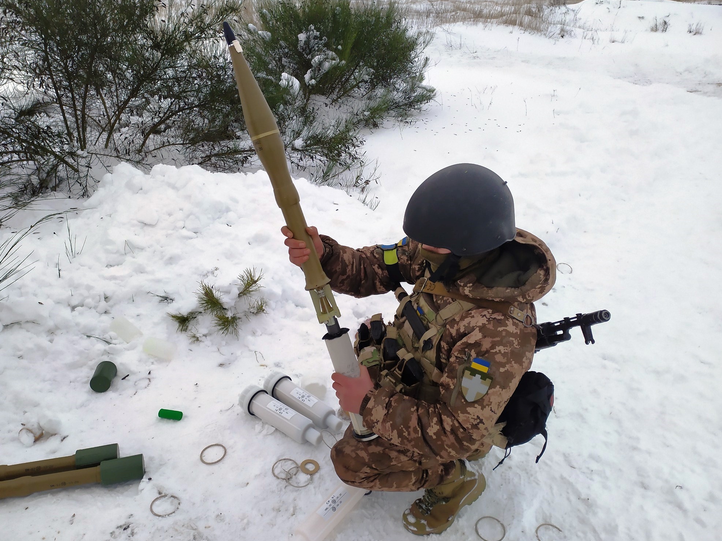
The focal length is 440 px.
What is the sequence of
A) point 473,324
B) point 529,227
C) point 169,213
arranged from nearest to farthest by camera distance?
point 473,324 < point 169,213 < point 529,227

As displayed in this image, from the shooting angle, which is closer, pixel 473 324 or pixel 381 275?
pixel 473 324

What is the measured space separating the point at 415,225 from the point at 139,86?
407 centimetres

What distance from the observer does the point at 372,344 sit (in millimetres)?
2391

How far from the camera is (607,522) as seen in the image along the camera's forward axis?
7.43 feet

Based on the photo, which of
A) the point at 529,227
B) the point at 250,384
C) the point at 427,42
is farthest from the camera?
the point at 427,42

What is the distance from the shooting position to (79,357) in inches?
112

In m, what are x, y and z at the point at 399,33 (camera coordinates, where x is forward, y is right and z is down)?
(7.29, 0.64, -3.89)

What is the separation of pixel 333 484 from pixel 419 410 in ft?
2.87

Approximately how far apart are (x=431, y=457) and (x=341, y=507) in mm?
678

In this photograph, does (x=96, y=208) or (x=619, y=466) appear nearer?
(x=619, y=466)

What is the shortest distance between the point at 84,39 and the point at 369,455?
4.48 meters

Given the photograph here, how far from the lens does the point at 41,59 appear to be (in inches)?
159

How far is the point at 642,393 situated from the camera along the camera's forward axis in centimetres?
301

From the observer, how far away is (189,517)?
2184 mm

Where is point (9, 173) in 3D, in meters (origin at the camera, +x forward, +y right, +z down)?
(4.04, -3.22, -0.89)

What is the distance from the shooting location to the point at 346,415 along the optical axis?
2.75 m

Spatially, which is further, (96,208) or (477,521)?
(96,208)

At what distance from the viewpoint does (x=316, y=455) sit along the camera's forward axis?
2532 millimetres

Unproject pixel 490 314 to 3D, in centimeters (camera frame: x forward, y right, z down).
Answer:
(184, 54, 18)

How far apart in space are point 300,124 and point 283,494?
510cm

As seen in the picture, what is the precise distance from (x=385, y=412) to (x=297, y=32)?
617 cm

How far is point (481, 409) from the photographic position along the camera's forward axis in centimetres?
172
